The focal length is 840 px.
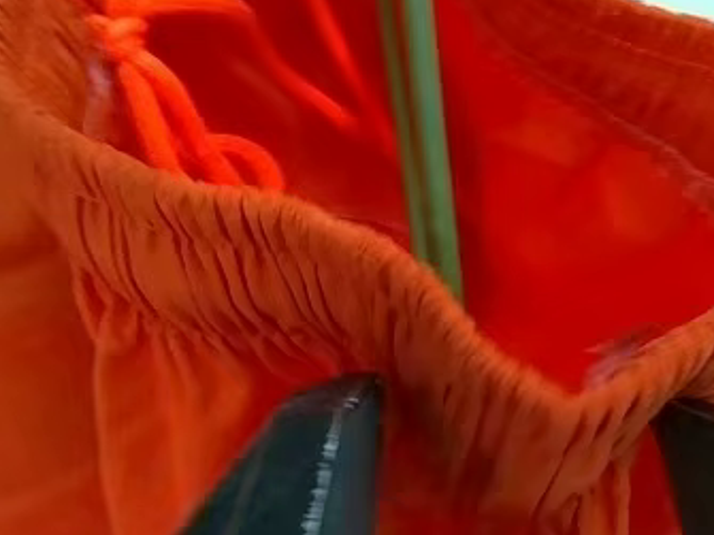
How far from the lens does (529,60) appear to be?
0.147 metres

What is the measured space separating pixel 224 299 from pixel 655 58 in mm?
76

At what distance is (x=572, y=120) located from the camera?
0.145m

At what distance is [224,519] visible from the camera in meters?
0.068

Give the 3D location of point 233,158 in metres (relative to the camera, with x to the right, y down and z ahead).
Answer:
(-0.022, -0.020, 0.161)

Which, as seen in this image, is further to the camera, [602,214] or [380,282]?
[602,214]

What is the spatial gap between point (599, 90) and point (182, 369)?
0.264 feet

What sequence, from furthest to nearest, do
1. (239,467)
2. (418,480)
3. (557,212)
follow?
(557,212) → (418,480) → (239,467)

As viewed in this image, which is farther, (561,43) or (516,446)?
(561,43)

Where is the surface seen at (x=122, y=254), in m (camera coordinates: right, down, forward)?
(-0.030, -0.001, 0.113)

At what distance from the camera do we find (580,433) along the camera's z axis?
3.42 inches

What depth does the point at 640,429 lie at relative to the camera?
0.300 ft

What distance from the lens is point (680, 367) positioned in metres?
0.087

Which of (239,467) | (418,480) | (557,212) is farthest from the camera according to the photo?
(557,212)

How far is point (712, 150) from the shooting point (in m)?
0.126

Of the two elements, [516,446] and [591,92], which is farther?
[591,92]

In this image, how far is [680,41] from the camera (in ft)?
0.410

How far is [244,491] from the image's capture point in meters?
0.071

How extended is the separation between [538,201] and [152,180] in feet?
0.251

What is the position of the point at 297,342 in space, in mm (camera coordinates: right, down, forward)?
(-7, 10, 107)

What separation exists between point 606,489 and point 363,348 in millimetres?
34

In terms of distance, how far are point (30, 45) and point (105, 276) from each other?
3.9 centimetres

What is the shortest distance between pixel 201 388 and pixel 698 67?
0.290ft
